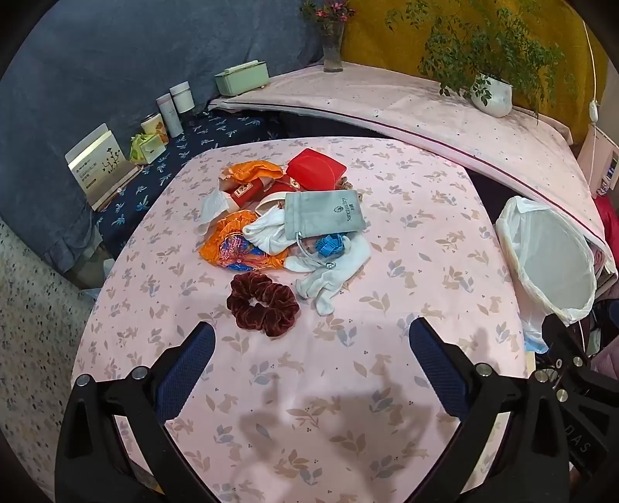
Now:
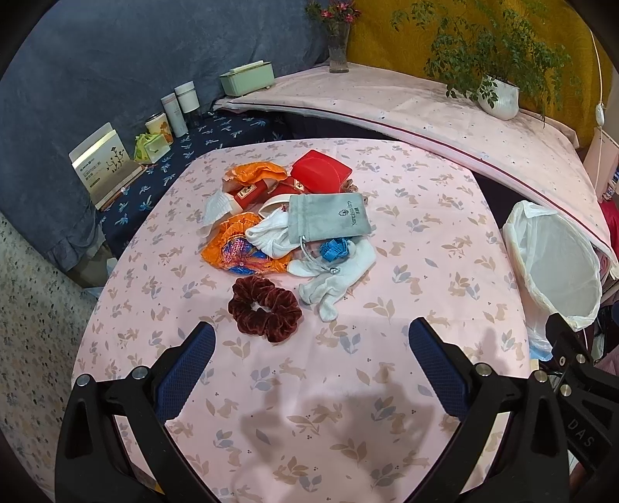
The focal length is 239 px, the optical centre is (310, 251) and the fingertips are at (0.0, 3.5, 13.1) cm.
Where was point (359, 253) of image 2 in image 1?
[354, 248]
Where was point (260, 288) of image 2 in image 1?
[257, 283]
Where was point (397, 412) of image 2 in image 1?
[394, 403]
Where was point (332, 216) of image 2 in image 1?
[327, 213]
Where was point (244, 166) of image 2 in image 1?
[241, 165]
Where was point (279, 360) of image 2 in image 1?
[277, 354]
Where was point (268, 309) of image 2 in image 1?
[266, 304]
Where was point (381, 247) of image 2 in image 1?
[376, 242]
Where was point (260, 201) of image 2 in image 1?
[256, 199]
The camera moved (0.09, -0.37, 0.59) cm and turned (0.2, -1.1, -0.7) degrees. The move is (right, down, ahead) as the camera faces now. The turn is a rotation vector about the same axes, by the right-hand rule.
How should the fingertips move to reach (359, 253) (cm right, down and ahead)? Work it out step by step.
Match in image 1: (354, 248)
Lens distortion: small
With the camera's turn undone = (354, 248) rotated by (-0.2, 1.1, 0.7) degrees = (359, 249)
Parallax in y = 249 − 253 = -4 px, too small to triangulate
Depth by eye ≈ 26.9 cm
Right of the camera = (x − centre x) × depth ÷ focal length = (359 − 310) × 26.9 ÷ 239 = 5.5 cm
Down from the camera = (y − centre y) × depth ÷ focal length = (253 − 251) × 26.9 ÷ 239 = 0.2 cm
From the fingertips = (right, down, depth) − fingertips = (5.5, 0.2, 26.9) − (0.0, 3.5, 13.1) = (5.5, -3.3, 13.8) cm
Between the fingers? no
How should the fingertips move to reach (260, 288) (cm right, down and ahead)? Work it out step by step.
Match in image 1: (257, 283)
Lens distortion: small
With the camera's turn undone = (257, 283) rotated by (-0.2, 1.1, 0.7) degrees = (261, 283)
Parallax in y = 283 − 288 = -5 px, too small to triangulate
Depth by eye ≈ 25.7 cm
Right of the camera ≈ -5.5 cm
Down from the camera ≈ 4.1 cm
From the fingertips = (right, down, depth) − fingertips = (-5.5, 4.1, 25.7) − (0.0, 3.5, 13.1) = (-5.5, 0.6, 12.6) cm
Between the fingers? no
